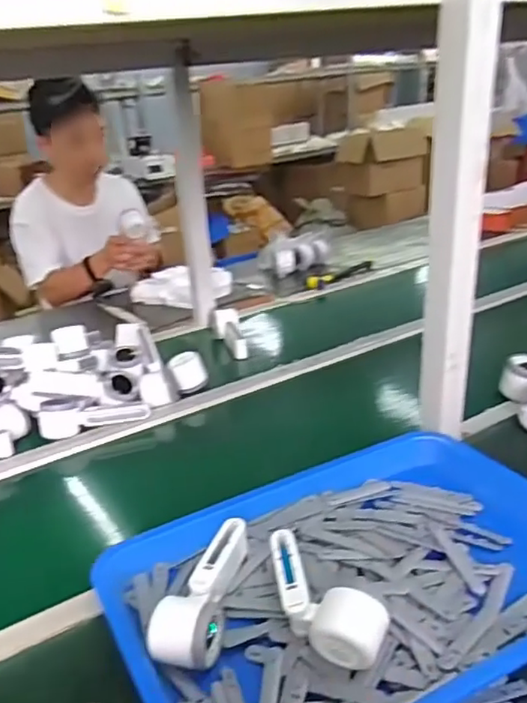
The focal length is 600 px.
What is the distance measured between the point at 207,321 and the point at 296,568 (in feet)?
2.750

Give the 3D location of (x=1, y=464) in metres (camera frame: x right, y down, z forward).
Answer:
(-0.393, 0.169, 0.862)

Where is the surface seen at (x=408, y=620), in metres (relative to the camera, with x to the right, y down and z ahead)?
(0.132, 0.245, 0.517)

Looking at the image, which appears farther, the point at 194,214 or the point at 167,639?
the point at 194,214

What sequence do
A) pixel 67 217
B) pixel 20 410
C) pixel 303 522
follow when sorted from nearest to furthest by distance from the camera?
pixel 303 522 < pixel 20 410 < pixel 67 217

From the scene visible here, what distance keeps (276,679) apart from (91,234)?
1.598 meters

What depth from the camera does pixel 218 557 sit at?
56.4 cm

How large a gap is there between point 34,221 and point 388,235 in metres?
1.084

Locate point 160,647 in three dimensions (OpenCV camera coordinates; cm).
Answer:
(-9.0, 25.6, 48.2)

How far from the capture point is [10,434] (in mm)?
900

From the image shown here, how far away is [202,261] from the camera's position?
1.340 m

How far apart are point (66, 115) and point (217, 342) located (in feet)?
2.690

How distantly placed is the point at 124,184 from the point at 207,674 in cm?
167.2

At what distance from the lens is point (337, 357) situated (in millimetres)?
1142

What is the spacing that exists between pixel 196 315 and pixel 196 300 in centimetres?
3.3

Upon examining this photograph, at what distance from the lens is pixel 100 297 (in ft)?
5.629

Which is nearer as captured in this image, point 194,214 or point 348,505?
point 348,505

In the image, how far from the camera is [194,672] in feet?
1.600

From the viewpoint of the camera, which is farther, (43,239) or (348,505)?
(43,239)

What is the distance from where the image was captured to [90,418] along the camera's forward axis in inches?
36.51

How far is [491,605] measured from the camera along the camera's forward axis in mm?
542

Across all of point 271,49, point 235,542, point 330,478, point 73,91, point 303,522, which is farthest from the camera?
point 73,91

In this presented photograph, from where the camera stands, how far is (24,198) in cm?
178.4
